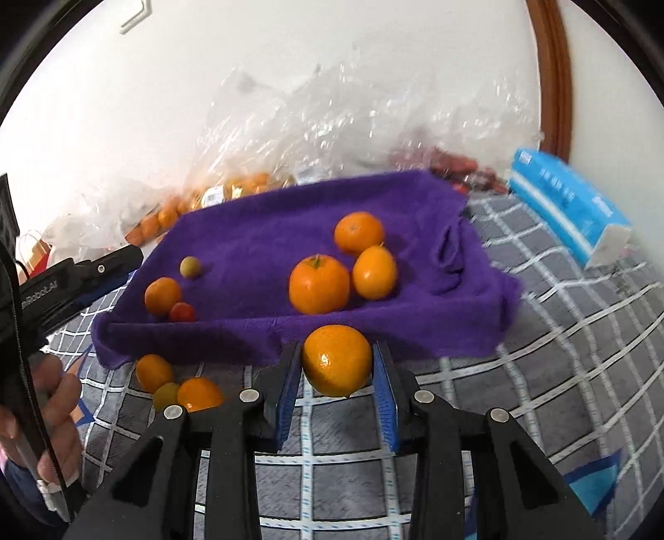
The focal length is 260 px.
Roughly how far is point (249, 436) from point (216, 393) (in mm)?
88

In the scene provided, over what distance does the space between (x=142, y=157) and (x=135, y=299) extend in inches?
15.71

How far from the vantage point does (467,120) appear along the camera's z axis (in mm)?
310

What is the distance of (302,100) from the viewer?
0.306m

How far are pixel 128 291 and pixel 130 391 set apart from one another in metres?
0.105

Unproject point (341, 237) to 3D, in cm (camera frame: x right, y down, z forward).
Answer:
(0.4, -3.7, 20.5)

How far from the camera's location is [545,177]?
18.6 cm

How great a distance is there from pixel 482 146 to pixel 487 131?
0.092 ft

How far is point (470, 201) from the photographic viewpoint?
0.852ft

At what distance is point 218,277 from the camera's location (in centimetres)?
23.9

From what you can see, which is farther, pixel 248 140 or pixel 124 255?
pixel 248 140

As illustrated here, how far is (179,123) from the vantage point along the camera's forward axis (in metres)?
0.352

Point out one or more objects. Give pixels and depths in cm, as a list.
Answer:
- orange (336, 359): 9.9 cm
- checked cloth (540, 374): 11.0 cm
- purple towel (266, 233): 28.4 cm

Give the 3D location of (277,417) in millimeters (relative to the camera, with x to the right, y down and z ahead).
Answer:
(-17, 40, 67)

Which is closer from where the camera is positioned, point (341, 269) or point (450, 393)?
point (450, 393)

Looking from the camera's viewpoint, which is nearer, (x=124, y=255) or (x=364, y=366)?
(x=364, y=366)

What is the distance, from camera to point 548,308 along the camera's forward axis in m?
0.139

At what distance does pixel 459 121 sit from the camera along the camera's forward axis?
1.057ft
